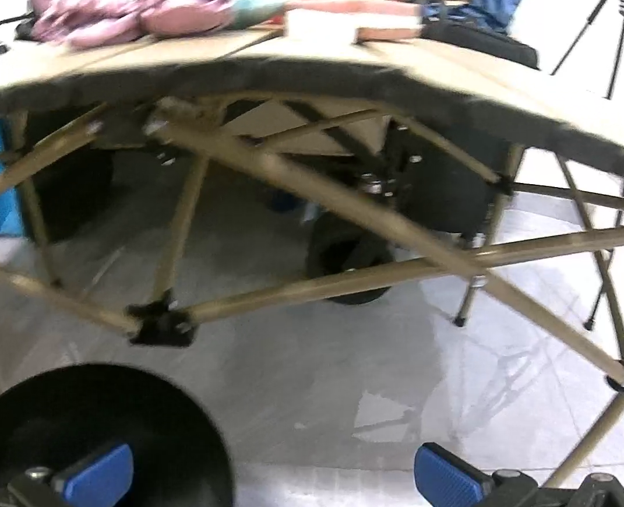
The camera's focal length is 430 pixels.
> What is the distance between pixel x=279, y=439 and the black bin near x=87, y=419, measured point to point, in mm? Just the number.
318
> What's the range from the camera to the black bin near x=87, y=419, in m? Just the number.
0.310
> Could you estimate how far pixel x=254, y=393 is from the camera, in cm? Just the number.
62.8
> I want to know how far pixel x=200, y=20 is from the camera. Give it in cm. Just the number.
21.9
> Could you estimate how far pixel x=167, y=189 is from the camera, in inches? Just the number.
48.0
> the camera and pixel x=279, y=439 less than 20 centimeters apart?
no
